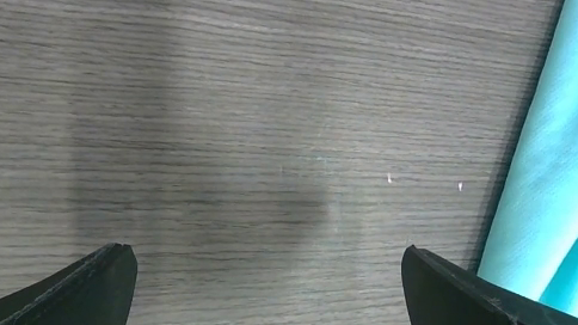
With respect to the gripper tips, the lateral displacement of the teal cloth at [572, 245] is 133 mm right.
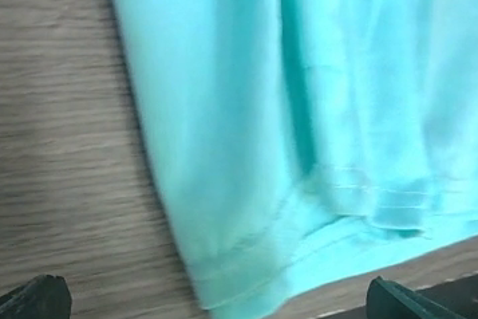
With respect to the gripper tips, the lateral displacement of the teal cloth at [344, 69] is 45 mm right.
